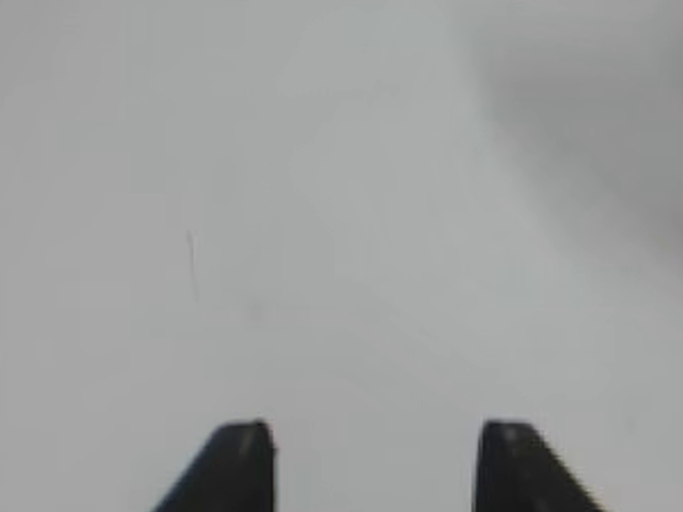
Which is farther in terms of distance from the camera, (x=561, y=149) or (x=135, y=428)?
(x=561, y=149)

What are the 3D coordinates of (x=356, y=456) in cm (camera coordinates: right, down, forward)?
(0.5, 7.2, 40.7)

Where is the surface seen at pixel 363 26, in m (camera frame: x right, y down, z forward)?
(0.011, -0.118, 0.570)

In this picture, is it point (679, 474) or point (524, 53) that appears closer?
point (679, 474)

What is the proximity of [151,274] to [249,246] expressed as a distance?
4.2 cm

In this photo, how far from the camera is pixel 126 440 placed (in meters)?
0.410

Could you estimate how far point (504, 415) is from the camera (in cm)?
41.9

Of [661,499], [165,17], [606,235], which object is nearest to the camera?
[661,499]

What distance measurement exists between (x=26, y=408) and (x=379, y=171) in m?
0.183

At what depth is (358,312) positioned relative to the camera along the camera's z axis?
1.474ft

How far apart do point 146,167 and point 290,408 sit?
143mm

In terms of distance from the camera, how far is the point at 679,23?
0.572 metres

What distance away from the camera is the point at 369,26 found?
1.869 feet

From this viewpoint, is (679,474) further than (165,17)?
No

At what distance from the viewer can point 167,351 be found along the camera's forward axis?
0.436 m

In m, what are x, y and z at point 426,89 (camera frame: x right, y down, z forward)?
(0.041, -0.081, 0.538)

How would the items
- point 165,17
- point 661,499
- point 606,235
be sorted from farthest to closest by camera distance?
point 165,17 > point 606,235 > point 661,499

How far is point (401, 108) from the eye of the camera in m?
0.528

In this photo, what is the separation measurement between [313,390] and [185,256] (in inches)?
3.36

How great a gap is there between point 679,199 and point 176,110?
234 millimetres

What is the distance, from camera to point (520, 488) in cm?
10.1

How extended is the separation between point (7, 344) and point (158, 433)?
0.074 metres

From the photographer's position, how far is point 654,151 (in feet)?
1.678
